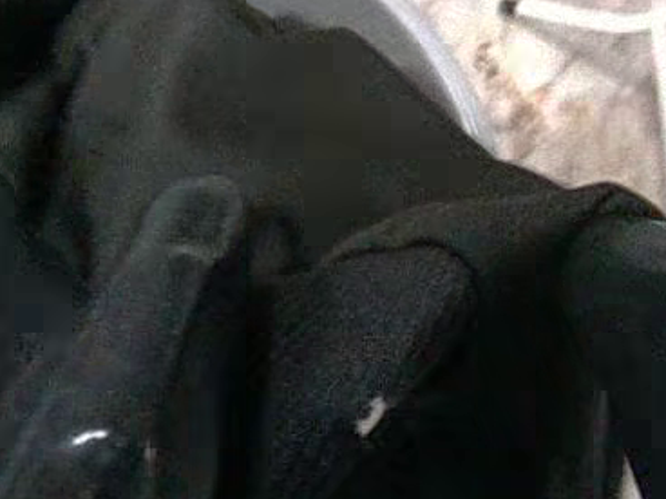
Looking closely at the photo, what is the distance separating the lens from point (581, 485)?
10.2 cm

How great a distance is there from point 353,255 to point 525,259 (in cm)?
2.2

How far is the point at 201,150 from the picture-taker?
159mm

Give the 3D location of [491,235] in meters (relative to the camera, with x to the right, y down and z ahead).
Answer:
(0.020, -0.002, 0.091)

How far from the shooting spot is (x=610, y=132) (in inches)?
42.57

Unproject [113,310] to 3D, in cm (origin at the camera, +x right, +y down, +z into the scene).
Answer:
(-2.0, 0.6, 6.9)

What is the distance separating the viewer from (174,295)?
71 mm

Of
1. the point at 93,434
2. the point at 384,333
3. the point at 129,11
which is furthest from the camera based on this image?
the point at 129,11

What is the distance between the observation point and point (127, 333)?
0.07 meters

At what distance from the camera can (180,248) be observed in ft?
0.25

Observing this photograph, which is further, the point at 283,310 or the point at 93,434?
the point at 283,310

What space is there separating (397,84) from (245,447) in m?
0.14

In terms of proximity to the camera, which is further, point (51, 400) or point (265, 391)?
point (265, 391)

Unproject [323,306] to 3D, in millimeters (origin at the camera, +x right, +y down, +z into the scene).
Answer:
(-1, 7, 91)

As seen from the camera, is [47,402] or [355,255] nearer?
[47,402]

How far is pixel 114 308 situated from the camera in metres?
0.07

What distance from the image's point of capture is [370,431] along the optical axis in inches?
3.19

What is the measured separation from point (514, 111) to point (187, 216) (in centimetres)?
103.7

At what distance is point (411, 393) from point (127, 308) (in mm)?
34

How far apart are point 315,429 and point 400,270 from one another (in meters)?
0.02

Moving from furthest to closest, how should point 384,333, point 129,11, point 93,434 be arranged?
point 129,11, point 384,333, point 93,434

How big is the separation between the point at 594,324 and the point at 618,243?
0.033ft

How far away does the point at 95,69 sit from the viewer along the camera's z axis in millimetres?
191
